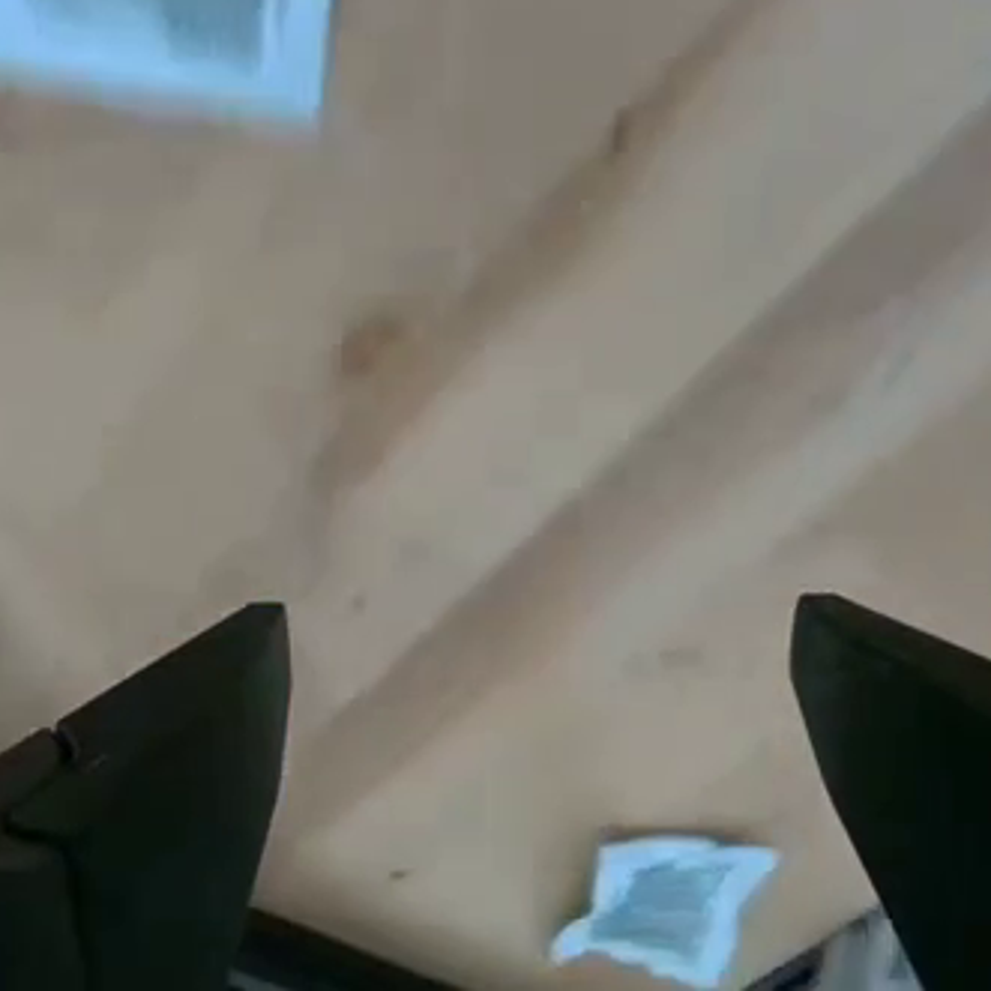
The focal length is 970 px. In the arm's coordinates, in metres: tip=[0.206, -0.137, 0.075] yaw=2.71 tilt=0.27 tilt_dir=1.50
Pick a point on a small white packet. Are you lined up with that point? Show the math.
Small white packet: pixel (133, 7)
Spot straight below the gripper: (460, 321)
Error right in the image ≈ -0.050 m
Error up in the image ≈ 0.053 m
Image right, in the arm's axes = (cos(yaw), sin(yaw)) = (cos(2.71), sin(2.71)) = (-0.908, 0.418)
Image up, in the arm's axes = (-sin(yaw), cos(yaw)) = (-0.418, -0.908)
Move = error right × image right + error up × image up = -0.050 × (-0.908, 0.418) + 0.053 × (-0.418, -0.908) = (0.023, -0.069) m
Target = tip + move = (0.206, -0.137) + (0.023, -0.069) = (0.229, -0.206) m
Distance to move = √(0.023² + (-0.069)²) = 0.073 m
Lined up (within 0.02 m)? 0.073 ≥ 0.02, so no
